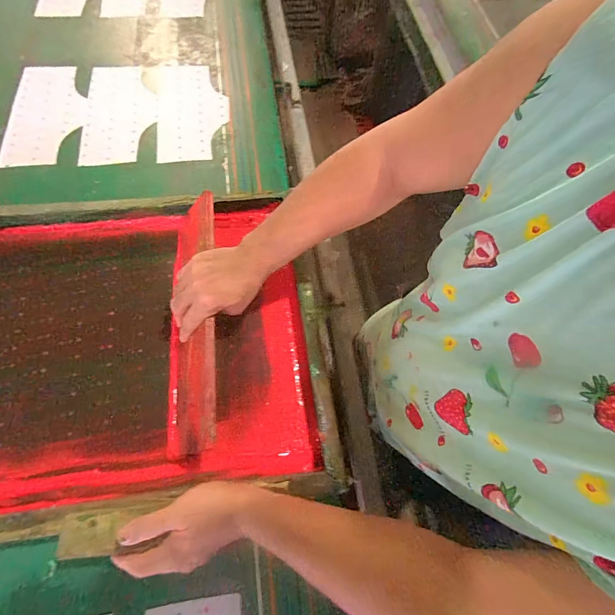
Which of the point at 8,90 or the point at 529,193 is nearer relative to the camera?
the point at 529,193

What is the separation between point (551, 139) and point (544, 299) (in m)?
0.104

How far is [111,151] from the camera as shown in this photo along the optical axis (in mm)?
729

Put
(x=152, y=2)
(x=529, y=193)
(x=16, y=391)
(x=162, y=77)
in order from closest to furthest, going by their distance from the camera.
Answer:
1. (x=529, y=193)
2. (x=16, y=391)
3. (x=162, y=77)
4. (x=152, y=2)

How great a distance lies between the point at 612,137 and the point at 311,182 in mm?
313

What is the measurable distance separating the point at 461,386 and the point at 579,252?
159 millimetres

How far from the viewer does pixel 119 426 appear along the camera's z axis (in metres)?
0.514

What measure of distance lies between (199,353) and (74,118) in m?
0.674

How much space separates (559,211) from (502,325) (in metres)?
0.092

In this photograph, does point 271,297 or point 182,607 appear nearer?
point 182,607

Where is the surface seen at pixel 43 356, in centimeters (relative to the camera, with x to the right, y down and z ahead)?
(-41.8, 7.7, 54.8)

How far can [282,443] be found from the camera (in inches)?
19.94

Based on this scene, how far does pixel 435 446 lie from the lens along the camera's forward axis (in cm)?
36.5

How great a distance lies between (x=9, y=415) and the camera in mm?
511

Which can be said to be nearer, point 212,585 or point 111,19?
point 212,585

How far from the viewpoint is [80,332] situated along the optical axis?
0.569m

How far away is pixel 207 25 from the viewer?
0.924 metres

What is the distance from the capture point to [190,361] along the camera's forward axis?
49.1 cm

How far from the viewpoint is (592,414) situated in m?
0.209

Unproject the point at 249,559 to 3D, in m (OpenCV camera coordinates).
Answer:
(-0.077, 0.336, 0.463)

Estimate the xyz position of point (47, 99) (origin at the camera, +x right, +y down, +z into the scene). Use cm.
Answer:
(-58.7, -47.1, 78.3)

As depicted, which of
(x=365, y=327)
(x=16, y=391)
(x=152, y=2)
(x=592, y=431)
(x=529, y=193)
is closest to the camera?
(x=592, y=431)

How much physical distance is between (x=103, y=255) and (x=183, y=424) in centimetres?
35.5
